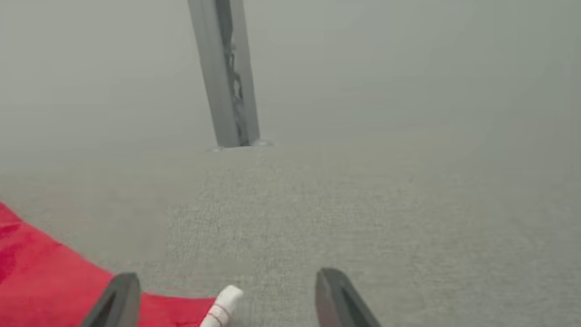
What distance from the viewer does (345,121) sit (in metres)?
0.679

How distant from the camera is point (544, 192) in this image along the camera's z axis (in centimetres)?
27.3

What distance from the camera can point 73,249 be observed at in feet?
0.836

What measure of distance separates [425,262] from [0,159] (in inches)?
28.27

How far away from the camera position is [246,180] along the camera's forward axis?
32.2cm

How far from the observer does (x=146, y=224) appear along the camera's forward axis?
0.276 meters

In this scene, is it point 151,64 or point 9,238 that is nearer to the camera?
point 9,238

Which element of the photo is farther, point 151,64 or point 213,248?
point 151,64

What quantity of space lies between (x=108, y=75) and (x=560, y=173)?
1.840 ft

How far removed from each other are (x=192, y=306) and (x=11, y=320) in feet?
0.268

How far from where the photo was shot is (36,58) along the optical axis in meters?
0.606

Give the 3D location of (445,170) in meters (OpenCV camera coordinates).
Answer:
(0.100, 0.006, 0.307)

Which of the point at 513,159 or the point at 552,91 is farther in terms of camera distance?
the point at 552,91

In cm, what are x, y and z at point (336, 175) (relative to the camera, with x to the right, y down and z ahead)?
(3.1, 0.9, 31.5)

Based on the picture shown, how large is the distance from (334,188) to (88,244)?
164mm

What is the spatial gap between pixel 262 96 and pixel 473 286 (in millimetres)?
497

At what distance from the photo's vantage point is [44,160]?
68.2cm

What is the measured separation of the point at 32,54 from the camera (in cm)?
60.4

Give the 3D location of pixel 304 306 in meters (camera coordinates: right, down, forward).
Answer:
(0.007, 0.065, 0.200)

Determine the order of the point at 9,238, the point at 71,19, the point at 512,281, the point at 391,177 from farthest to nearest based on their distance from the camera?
the point at 71,19 > the point at 391,177 > the point at 9,238 > the point at 512,281

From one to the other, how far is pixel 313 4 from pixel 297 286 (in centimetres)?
47.3

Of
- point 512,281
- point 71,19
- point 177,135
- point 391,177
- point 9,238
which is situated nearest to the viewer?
point 512,281

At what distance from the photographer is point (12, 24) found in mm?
584
